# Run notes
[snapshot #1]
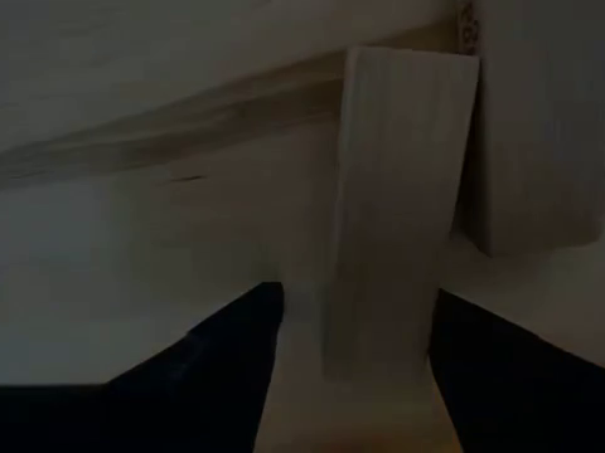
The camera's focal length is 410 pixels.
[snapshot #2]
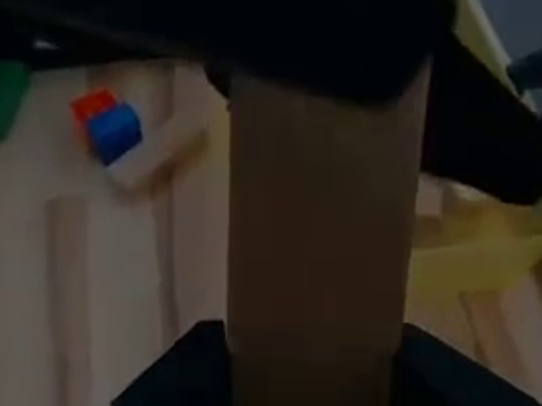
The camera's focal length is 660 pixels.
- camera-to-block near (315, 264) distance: 92 millimeters
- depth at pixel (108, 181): 463 millimeters
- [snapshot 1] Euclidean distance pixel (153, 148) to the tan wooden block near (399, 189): 55 millimeters
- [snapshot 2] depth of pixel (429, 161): 128 millimeters
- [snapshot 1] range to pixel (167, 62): 87 millimeters
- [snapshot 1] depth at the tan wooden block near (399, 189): 82 millimeters
